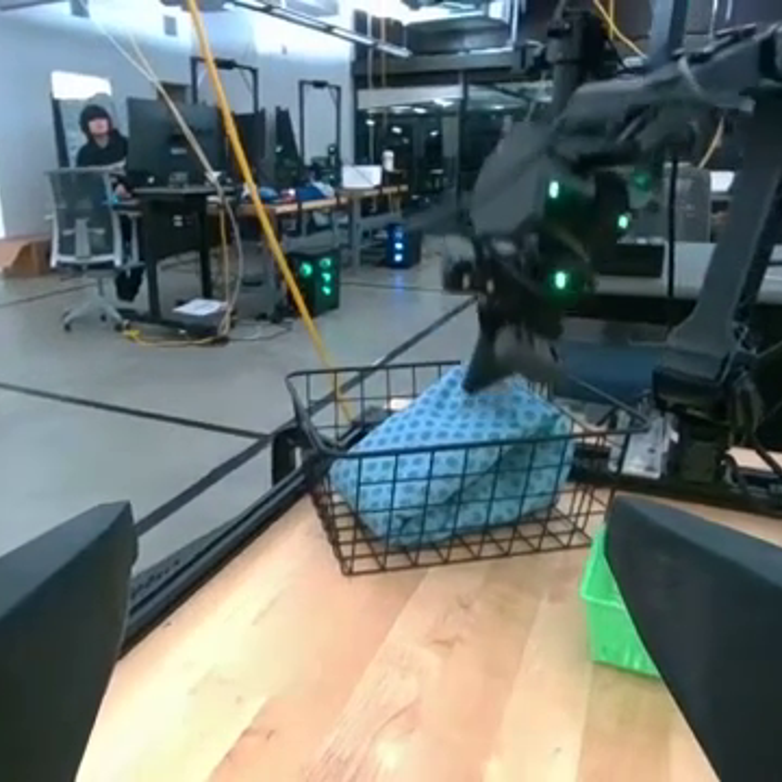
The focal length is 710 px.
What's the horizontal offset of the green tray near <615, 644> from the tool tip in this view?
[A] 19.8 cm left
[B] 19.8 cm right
B
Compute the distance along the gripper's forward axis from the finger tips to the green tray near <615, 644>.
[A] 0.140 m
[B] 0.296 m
B
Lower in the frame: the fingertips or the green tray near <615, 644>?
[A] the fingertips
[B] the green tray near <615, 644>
B
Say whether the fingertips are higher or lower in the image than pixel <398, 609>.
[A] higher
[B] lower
A
